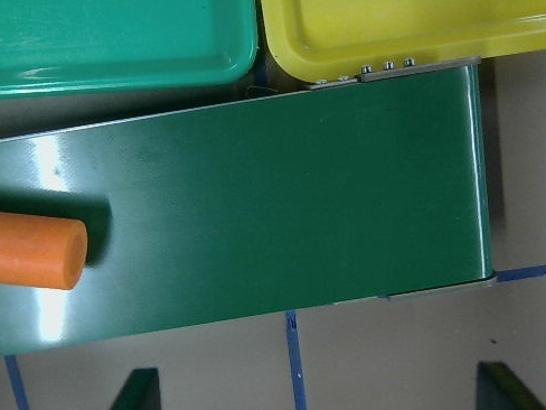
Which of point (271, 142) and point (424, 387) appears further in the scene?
point (424, 387)

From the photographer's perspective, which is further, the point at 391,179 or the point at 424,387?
the point at 424,387

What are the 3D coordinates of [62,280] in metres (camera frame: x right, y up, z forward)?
(-0.134, -0.048, 0.333)

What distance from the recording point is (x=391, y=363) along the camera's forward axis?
46.4cm

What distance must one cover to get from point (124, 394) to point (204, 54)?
306 millimetres

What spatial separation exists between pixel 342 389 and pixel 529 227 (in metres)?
0.21

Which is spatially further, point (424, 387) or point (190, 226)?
point (424, 387)

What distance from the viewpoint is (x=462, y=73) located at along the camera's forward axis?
335mm

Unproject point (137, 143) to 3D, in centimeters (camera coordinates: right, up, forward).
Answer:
(-9.0, 4.1, 34.4)

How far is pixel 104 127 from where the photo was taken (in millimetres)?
341

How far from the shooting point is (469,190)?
353 mm

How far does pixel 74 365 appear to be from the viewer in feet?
1.50

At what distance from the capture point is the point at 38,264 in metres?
0.33

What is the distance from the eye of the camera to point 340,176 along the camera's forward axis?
0.35 metres

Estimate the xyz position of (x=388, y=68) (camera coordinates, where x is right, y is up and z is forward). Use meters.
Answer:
(0.077, 0.091, 0.340)

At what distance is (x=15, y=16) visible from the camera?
38.1 cm

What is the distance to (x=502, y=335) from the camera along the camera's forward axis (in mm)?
459

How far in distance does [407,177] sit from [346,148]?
47 mm

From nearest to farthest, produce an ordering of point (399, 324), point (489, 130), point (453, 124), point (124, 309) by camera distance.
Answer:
1. point (453, 124)
2. point (124, 309)
3. point (489, 130)
4. point (399, 324)

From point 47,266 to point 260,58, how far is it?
211mm

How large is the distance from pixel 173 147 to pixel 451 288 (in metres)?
0.22

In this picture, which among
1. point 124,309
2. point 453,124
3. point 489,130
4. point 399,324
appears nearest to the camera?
point 453,124

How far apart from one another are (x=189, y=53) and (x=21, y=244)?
0.18 meters
